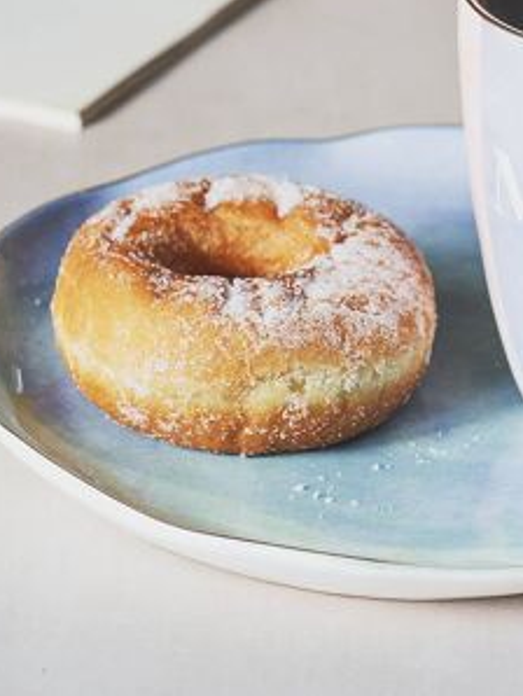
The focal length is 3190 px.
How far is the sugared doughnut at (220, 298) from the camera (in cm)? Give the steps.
Endpoints: (50, 315), (438, 315)
Actual size: about 8.7 cm
Size in the image = 438 - 50 = 388 px
Depth = focal length * actual size / size in the image = 3190 * 8.7 / 388 = 71.5 cm
